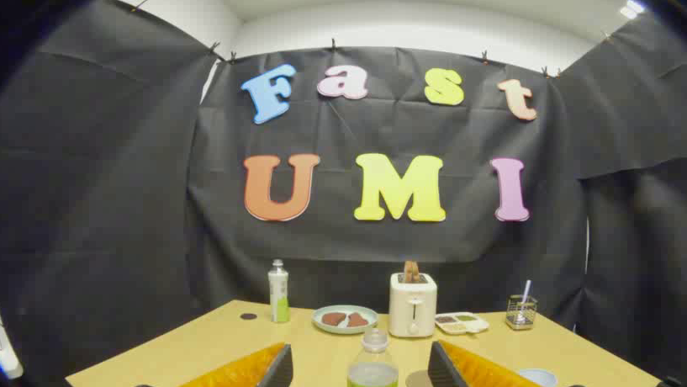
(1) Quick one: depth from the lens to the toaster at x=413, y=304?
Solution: ~61.9cm
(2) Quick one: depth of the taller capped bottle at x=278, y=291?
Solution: ~73.4cm
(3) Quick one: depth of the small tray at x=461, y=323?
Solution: ~65.1cm
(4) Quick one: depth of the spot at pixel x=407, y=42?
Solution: ~124.4cm
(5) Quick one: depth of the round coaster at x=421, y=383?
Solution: ~36.5cm
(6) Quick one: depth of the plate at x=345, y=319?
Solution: ~74.1cm
